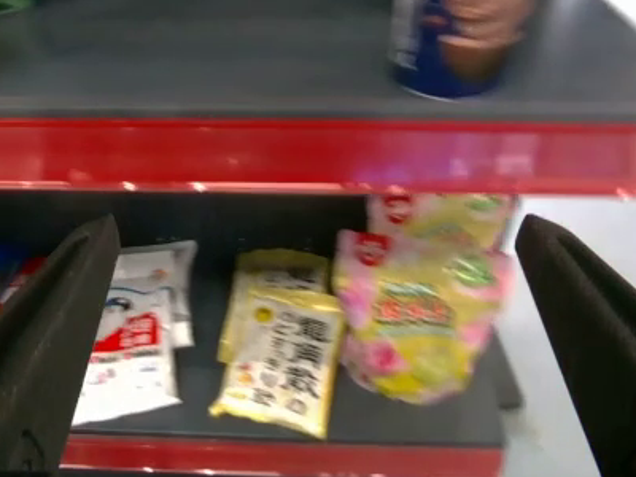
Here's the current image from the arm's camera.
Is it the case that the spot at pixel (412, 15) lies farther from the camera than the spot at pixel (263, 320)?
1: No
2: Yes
1

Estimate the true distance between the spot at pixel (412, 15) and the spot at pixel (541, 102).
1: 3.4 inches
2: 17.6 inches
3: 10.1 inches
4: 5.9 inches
1

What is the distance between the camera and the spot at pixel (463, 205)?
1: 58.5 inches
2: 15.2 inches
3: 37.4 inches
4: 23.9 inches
4

